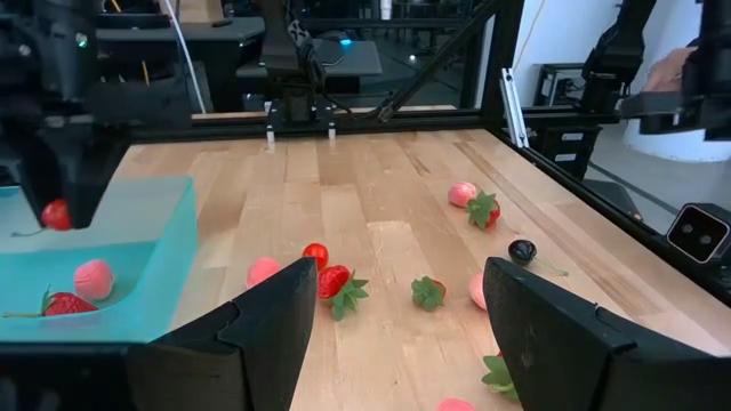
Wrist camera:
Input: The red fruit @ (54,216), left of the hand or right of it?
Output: Left.
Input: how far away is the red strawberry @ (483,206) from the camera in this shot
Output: 40 centimeters.
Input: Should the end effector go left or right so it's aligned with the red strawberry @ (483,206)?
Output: Right.
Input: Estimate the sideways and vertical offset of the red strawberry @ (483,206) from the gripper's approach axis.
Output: 11 centimeters right and 8 centimeters down.
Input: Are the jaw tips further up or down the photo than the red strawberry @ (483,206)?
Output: Down.
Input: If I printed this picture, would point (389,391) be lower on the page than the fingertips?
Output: Yes.
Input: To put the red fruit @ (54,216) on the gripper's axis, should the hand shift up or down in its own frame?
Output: Down.
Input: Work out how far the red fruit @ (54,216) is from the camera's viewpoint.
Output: 27 centimeters.
